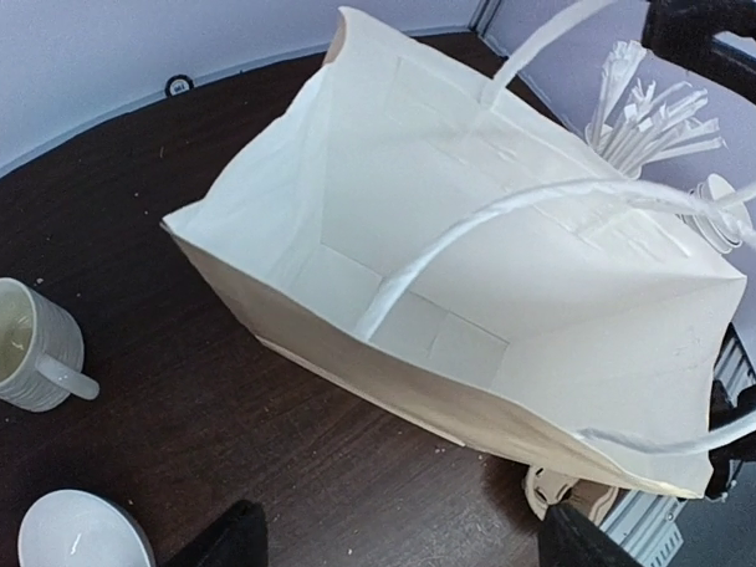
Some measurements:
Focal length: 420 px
From the camera's own point of view, is the cream mug toward its right or left?
Answer:
left
If each half of the frame held a separate inventory, which half's inventory, left or right, would contain the white bowl seen at (81, 547)?
Answer:
left
